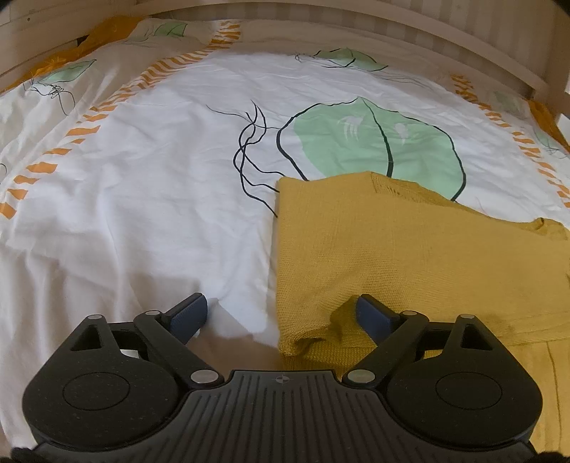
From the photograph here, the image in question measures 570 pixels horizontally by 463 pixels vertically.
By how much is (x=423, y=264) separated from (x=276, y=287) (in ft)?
0.315

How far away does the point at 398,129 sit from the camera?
30.4cm

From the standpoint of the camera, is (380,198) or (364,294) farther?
(380,198)

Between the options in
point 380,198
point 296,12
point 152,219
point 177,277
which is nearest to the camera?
point 177,277

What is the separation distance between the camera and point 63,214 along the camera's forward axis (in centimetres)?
16.3

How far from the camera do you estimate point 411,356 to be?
0.075 m

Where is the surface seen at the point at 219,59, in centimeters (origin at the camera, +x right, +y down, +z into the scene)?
(-14.2, -41.3, 49.8)

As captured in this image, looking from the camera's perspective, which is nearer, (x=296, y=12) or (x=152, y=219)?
(x=152, y=219)

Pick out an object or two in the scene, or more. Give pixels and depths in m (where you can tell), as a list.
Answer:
- pale wooden bed rail (409, 21)
- mustard-yellow knit garment (409, 249): 0.162 m
- white bedsheet (149, 185): 0.191 m

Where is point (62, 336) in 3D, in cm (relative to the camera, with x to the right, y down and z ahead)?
(-12.0, 5.3, 10.0)

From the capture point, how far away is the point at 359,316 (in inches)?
4.82

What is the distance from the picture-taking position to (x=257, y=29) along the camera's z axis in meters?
0.664

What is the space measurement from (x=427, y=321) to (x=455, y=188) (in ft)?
0.623

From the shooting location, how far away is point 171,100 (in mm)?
312

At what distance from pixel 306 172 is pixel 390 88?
0.365 meters

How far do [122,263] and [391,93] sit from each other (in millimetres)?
487

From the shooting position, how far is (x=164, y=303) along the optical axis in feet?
0.417

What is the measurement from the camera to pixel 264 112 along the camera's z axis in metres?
0.304
